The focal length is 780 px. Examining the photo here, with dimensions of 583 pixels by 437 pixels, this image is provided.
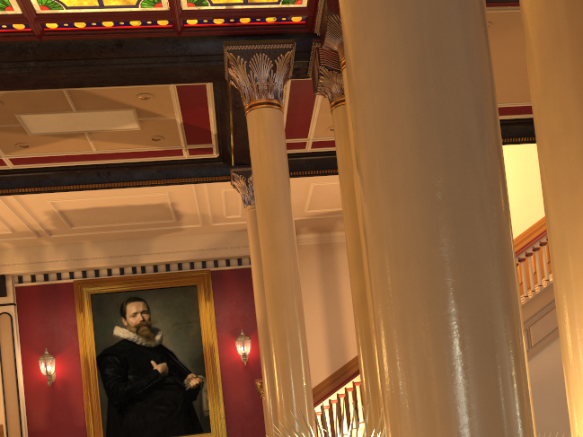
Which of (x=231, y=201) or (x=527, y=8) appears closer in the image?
(x=527, y=8)

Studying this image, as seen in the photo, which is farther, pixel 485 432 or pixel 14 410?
pixel 14 410

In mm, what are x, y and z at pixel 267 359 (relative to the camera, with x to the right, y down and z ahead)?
(-323, 1847, 10355)

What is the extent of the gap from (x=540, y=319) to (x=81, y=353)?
333 inches

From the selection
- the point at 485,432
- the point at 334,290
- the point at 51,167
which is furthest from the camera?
the point at 334,290

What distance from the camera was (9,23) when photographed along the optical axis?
777 centimetres

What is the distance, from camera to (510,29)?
866 centimetres

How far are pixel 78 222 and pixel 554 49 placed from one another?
1207cm

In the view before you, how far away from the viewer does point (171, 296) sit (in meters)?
15.4

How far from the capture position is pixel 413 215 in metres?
1.74

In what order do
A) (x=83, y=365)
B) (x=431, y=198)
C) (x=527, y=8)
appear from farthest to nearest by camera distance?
(x=83, y=365), (x=527, y=8), (x=431, y=198)

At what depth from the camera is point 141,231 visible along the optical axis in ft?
48.8

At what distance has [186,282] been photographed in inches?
611

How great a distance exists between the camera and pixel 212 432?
1471 cm

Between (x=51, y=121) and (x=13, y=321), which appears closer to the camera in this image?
(x=51, y=121)

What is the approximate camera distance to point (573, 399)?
2.60 meters

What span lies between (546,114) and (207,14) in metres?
5.50

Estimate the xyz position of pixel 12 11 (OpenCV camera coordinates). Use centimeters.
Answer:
(-242, -172, 769)

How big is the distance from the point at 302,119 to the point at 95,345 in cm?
700

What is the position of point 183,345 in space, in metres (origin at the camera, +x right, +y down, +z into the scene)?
(-2.06, 2.42, 15.18)

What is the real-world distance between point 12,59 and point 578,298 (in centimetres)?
671

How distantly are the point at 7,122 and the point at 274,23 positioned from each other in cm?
357

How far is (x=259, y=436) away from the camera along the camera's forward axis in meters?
14.8
